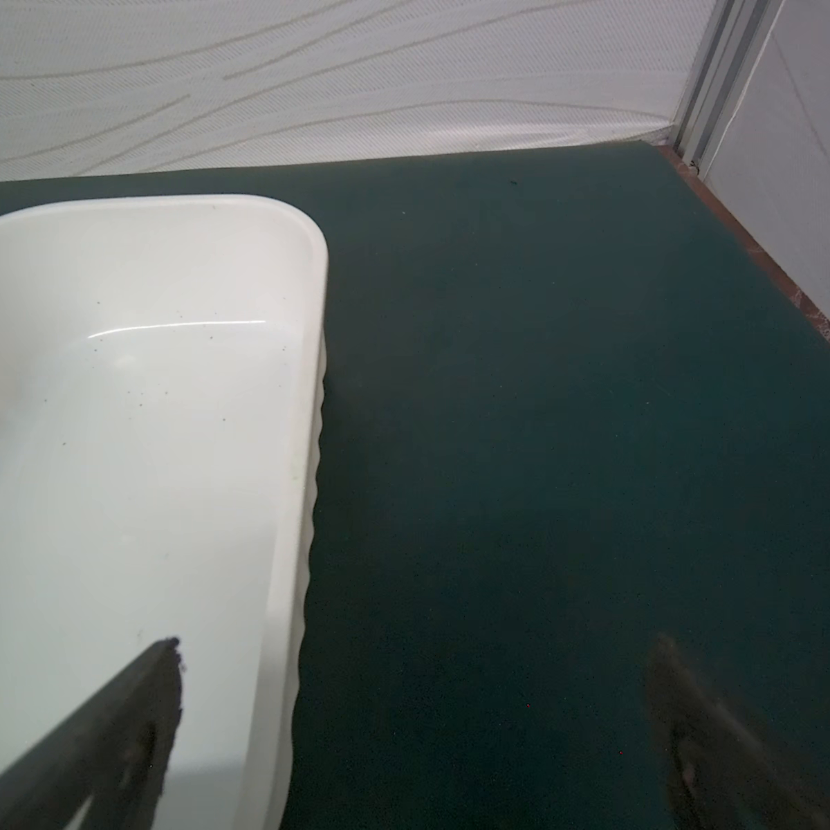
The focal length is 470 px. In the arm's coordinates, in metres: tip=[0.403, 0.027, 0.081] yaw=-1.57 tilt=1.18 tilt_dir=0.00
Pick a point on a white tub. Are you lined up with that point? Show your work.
White tub: at (87, 431)
Going straight down, the gripper lands at: (411, 722)
Error right in the picture ≈ -0.145 m
Error up in the picture ≈ 0.106 m
Picture right, in the arm's axes = (cos(yaw), sin(yaw)) = (cos(-1.57), sin(-1.57)) = (0.001, -1.000)
Picture up, in the arm's axes = (-sin(yaw), cos(yaw)) = (1.000, 0.001)
Move = error right × picture right + error up × picture up = -0.145 × (0.001, -1.000) + 0.106 × (1.000, 0.001) = (0.106, 0.145) m
Target = tip + move = (0.403, 0.027) + (0.106, 0.145) = (0.509, 0.172) m
Distance to move = √(0.106² + 0.145²) = 0.180 m
Lined up (within 0.02 m)? 0.180 ≥ 0.02, so no
